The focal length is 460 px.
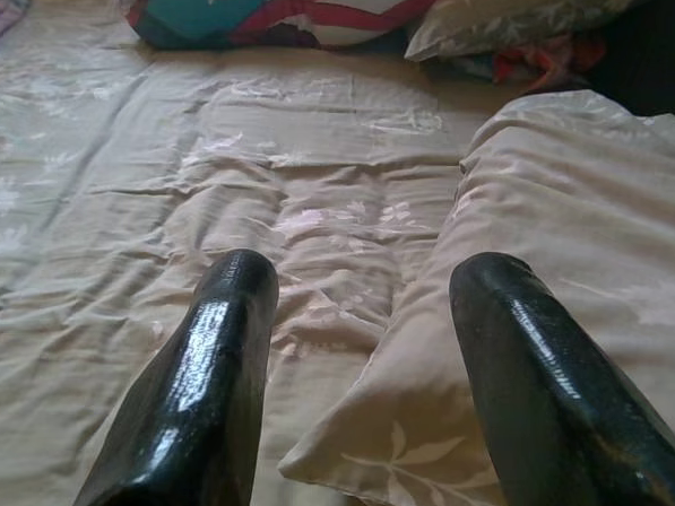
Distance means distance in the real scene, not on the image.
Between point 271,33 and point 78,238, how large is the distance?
2.120ft

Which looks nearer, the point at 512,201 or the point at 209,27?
the point at 512,201

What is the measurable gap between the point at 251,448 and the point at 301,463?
0.26m

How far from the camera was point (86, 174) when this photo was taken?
63.9cm

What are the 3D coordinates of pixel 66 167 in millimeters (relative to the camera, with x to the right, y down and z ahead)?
(-390, -122, 650)

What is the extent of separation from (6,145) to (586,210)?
785 millimetres

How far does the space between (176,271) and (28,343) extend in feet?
0.50

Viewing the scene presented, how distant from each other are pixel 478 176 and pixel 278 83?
50.1 cm

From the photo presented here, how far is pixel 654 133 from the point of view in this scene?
0.56 m

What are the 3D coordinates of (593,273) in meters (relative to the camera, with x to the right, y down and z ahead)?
(0.213, 0.018, 0.385)

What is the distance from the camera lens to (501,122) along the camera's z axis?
625 millimetres

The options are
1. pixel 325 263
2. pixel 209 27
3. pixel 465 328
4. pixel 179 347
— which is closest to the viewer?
pixel 179 347

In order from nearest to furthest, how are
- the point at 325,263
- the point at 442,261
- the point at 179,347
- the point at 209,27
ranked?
the point at 179,347 → the point at 442,261 → the point at 325,263 → the point at 209,27

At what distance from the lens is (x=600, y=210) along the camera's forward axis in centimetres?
44.0

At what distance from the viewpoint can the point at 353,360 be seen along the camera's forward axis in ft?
1.44

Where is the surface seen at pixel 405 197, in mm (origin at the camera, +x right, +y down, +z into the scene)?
(95, -78, 652)

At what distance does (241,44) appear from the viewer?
98.4 centimetres

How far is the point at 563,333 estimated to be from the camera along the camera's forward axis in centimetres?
7.2

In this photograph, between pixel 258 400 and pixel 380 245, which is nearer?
pixel 258 400

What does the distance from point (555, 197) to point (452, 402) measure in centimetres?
26.2

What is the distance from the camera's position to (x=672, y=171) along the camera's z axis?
494mm

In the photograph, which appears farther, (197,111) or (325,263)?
(197,111)

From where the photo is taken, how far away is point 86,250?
52.7cm
